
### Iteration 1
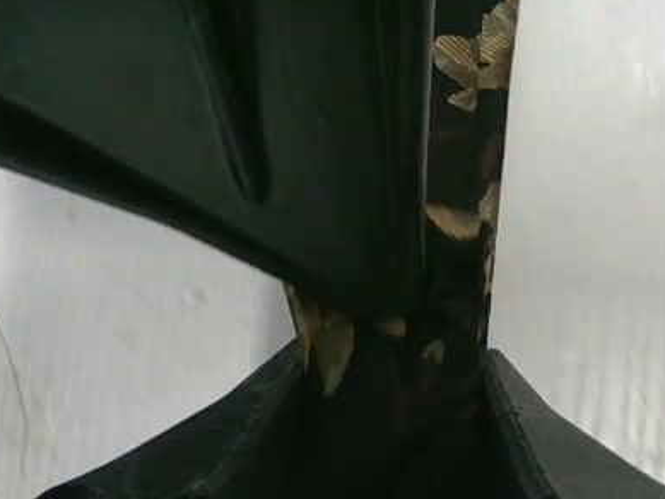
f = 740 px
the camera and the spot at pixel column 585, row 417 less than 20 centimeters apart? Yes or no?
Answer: yes
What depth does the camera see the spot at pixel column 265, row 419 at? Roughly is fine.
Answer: 10 centimeters

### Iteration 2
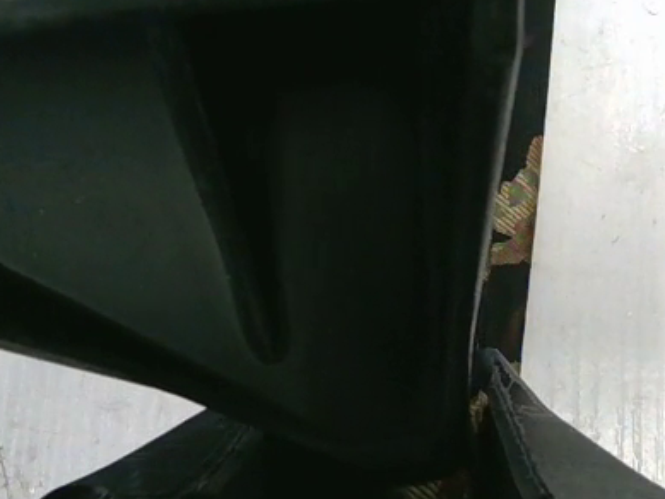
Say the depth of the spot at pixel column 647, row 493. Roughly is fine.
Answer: 7 centimeters
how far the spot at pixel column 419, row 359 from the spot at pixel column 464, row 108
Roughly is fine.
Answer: 3 centimeters
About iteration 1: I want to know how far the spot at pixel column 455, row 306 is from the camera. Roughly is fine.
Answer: 12 centimeters
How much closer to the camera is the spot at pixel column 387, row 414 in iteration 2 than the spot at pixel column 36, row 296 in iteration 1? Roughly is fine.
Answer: 8 centimeters
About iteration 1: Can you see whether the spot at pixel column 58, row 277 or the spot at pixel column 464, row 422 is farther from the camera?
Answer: the spot at pixel column 58, row 277
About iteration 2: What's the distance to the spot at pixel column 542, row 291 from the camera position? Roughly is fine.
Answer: 15 centimeters
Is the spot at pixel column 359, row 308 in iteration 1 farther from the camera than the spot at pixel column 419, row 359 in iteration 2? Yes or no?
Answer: yes
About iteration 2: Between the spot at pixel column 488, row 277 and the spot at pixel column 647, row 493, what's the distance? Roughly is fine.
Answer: 8 centimeters
